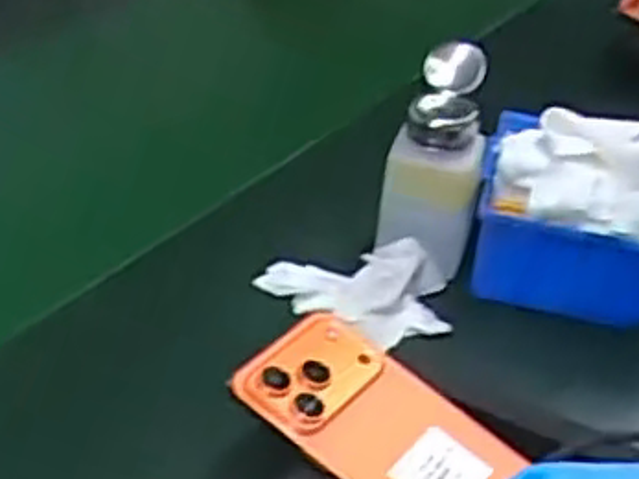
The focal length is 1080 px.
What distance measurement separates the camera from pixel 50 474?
1.681 feet

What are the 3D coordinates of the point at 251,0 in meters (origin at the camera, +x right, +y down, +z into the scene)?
(-0.086, -0.302, 1.398)

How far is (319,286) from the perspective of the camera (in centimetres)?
61.5

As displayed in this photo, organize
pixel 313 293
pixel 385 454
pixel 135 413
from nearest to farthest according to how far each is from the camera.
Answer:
pixel 385 454
pixel 135 413
pixel 313 293

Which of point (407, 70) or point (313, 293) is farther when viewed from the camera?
point (407, 70)

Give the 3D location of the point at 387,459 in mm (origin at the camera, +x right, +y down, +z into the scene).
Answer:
(31, 99, 480)

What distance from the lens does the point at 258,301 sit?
0.623 meters

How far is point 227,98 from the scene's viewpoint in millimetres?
1677

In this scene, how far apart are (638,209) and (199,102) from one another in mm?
1172

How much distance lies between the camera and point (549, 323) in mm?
621

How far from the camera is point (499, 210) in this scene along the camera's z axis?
0.590m

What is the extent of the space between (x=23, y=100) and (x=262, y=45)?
38.1 centimetres

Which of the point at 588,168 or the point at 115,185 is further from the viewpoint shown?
the point at 115,185

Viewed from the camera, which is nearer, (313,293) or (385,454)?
(385,454)

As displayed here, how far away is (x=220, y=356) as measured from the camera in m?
0.606

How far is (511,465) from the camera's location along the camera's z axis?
0.496m

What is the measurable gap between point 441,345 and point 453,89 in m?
0.143

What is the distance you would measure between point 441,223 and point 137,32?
0.948 m

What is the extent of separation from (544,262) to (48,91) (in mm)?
1157

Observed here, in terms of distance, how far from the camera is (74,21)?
1.430m

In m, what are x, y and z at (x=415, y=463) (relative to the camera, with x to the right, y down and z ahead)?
(0.043, 0.101, 0.482)

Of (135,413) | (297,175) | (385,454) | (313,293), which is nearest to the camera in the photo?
(385,454)

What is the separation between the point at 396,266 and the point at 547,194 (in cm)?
9.5
